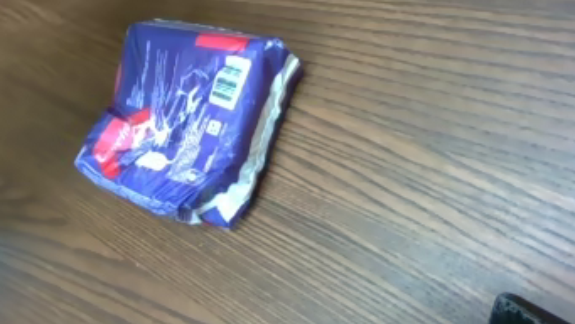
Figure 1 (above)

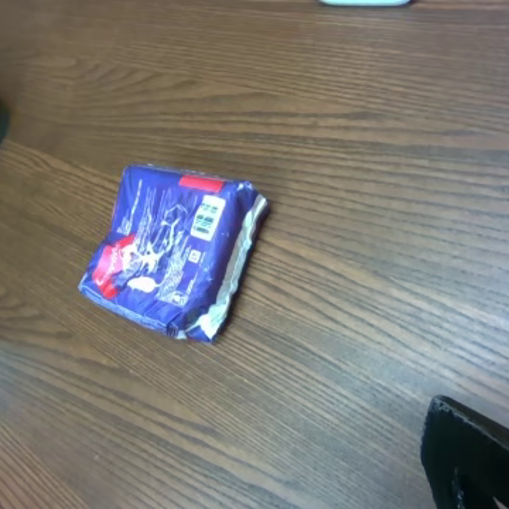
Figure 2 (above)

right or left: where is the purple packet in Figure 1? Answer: left
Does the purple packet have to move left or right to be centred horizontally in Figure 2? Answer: right
